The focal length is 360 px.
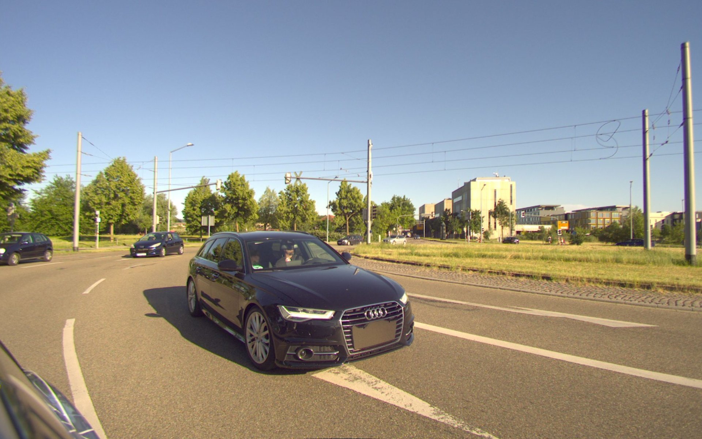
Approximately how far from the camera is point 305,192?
5584 cm

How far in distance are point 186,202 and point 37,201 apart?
30.1 metres

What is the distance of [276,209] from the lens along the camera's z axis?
61.3 m

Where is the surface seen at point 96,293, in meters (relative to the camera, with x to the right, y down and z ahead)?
(-5.91, 1.73, 8.65)

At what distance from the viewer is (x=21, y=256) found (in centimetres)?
1663

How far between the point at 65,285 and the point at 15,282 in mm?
2214

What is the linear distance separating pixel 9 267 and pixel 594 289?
833 inches

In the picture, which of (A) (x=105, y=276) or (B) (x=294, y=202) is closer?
(A) (x=105, y=276)

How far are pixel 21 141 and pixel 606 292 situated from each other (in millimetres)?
28463

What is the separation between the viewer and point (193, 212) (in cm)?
4992

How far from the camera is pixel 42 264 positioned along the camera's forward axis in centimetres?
1714

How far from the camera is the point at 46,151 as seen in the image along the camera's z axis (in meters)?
23.2

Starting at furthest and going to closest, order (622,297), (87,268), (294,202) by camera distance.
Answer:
(294,202)
(87,268)
(622,297)

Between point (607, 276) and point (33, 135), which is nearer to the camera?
point (607, 276)

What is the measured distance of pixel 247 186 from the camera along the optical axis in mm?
47456

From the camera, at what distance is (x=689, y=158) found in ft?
46.6

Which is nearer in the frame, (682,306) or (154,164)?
(682,306)

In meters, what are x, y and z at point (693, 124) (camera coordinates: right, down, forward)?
(13.46, -3.52, 14.11)

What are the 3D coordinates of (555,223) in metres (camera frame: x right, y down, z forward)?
(38.99, 0.92, 67.85)

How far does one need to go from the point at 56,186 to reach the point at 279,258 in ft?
237

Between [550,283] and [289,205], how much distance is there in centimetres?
5047

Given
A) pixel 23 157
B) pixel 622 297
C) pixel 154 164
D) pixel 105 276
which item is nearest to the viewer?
pixel 622 297

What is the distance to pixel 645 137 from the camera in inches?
860
